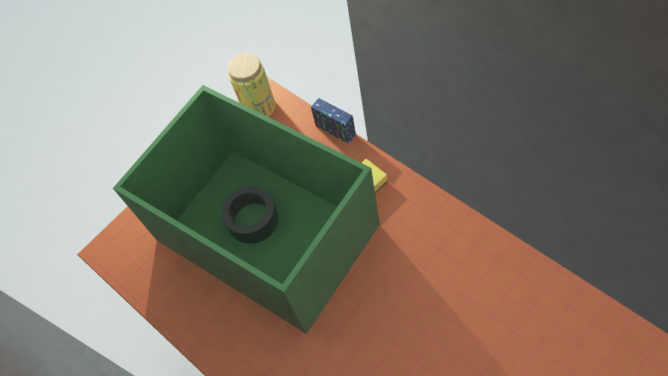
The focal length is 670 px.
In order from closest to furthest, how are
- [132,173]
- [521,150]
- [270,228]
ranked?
[132,173] → [270,228] → [521,150]

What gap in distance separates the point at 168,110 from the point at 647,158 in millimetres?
1927

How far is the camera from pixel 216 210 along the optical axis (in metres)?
1.387

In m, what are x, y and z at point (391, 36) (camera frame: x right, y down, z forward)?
(0.143, -0.375, 1.655)

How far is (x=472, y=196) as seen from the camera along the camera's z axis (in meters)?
2.000

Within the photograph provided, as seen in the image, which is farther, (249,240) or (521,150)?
(521,150)

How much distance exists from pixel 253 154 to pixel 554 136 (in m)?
0.673

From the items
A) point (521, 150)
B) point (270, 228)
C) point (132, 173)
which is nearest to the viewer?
point (132, 173)

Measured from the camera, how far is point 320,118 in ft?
4.634

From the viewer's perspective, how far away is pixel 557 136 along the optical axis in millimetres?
1490

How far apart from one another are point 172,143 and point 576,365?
82.8 centimetres

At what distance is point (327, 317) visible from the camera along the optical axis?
124.6 centimetres

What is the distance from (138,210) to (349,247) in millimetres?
389

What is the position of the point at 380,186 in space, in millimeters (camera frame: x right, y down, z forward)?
(95, -2, 1362)

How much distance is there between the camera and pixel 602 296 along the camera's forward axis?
120.1 cm

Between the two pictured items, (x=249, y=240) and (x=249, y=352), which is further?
(x=249, y=240)

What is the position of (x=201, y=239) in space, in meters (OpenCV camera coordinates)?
(-0.220, 0.086, 1.110)

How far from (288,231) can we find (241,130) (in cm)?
22.2

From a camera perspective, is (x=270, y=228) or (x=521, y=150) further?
(x=521, y=150)

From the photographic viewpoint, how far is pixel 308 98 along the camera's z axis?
267.0 cm

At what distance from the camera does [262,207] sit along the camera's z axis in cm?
137.6

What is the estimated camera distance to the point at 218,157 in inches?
55.79

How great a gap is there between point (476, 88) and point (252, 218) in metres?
0.618
